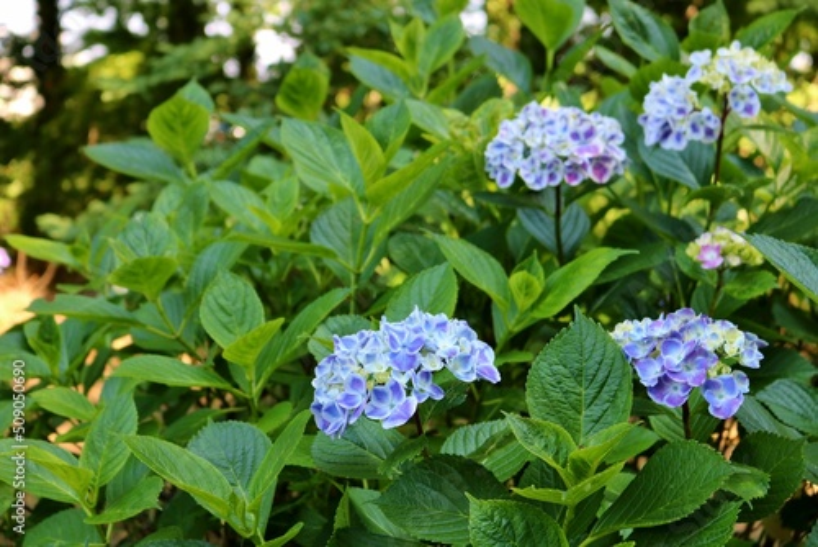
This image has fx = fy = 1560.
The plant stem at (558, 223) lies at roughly 164.9 cm from the camera.
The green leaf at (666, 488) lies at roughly 112.3 cm from the camera.
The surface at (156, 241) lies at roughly 164.5 cm from the camera.
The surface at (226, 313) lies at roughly 143.8 cm from the camera.
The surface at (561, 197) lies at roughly 169.7 cm from the camera.
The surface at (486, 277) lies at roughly 144.7 cm from the camera.
